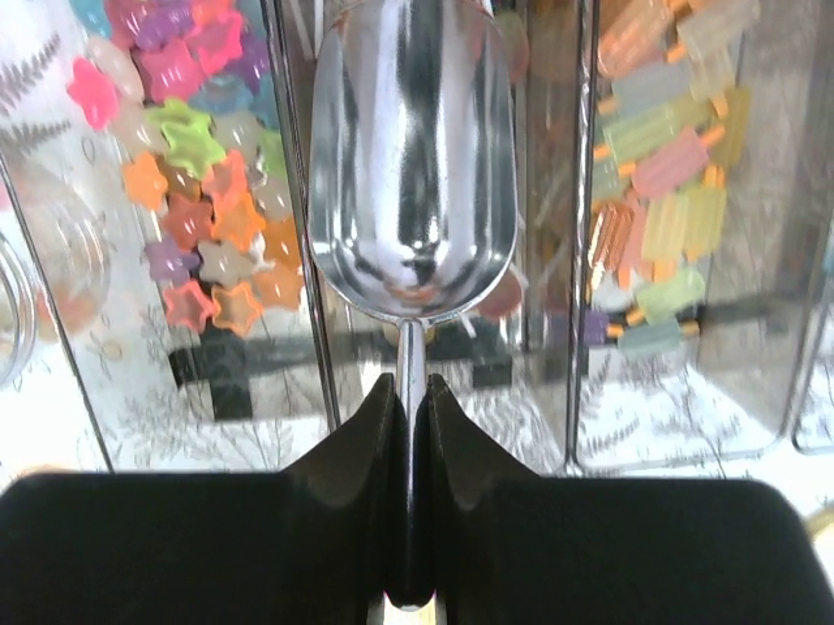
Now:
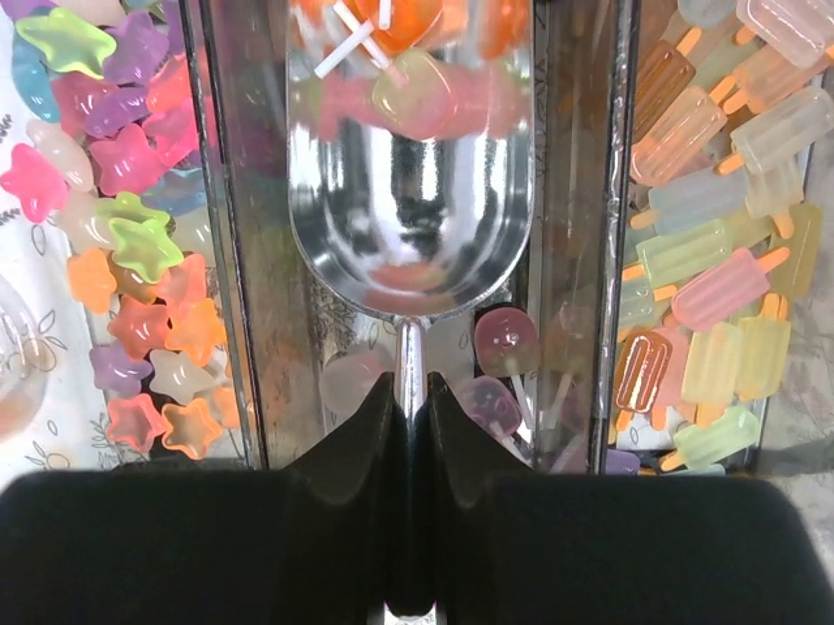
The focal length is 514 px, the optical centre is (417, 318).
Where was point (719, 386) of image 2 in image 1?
[672, 246]
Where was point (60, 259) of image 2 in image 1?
[114, 164]
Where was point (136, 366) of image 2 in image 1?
[185, 258]
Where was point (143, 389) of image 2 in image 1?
[193, 278]
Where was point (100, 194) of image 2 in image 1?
[147, 103]
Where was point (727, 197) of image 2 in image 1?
[675, 83]
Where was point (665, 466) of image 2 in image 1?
[630, 322]
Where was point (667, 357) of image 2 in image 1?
[630, 223]
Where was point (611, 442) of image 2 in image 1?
[587, 301]
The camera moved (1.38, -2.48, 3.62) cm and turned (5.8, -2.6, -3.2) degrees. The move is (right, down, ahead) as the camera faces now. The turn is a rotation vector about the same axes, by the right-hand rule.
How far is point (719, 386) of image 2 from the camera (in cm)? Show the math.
Same point in image 1: (672, 246)
Lens distortion: small
Corrected for the turn = (672, 246) rotated by (-5.8, 2.6, 3.2) degrees = (702, 313)
Shift in y = 313 - 386 = -73 px
Pixels from centre = 313 - 318 = -5 px
Depth = (focal length * move down - pixels from centre * move ahead) / shift = (514 * (-2.48) - (-5) * 3.62) / (-73) = (-1274.72 - (-18.1)) / (-73) = -1256.62 / (-73) = 17.2 cm
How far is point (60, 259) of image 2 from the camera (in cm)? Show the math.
Same point in image 1: (114, 164)
Lens distortion: small
Corrected for the turn = (114, 164) rotated by (-5.8, 2.6, 3.2) degrees = (159, 207)
Shift in x = 159 - 60 = 99 px
Pixels from centre = 159 - 417 = -258 px
Depth = (focal length * move right - pixels from centre * move ahead) / shift = (514 * 1.38 - (-258) * 3.62) / 99 = (709.32 - (-933.96)) / 99 = 1643.28 / 99 = 16.6 cm
